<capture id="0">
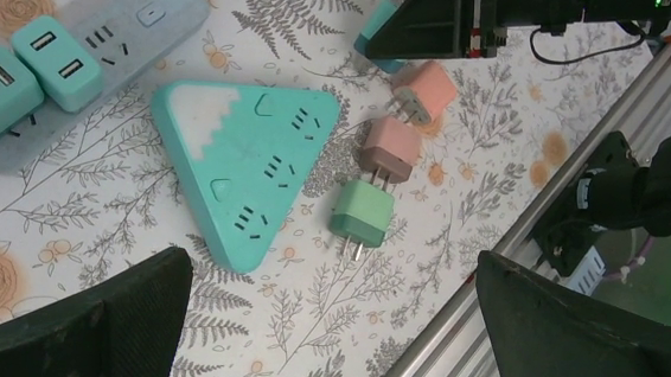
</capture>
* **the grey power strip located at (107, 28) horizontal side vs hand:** Left.
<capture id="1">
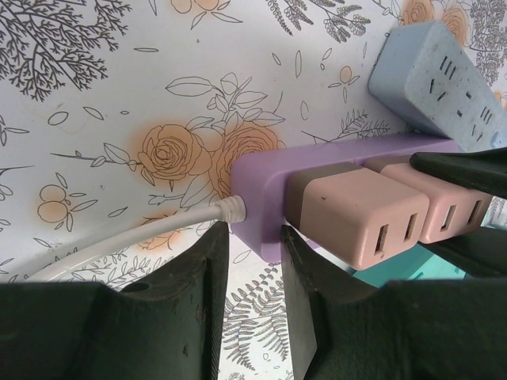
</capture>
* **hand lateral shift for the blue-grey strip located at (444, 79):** Right by 11.1 centimetres.
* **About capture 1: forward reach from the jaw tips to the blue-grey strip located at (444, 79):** 8.6 centimetres.
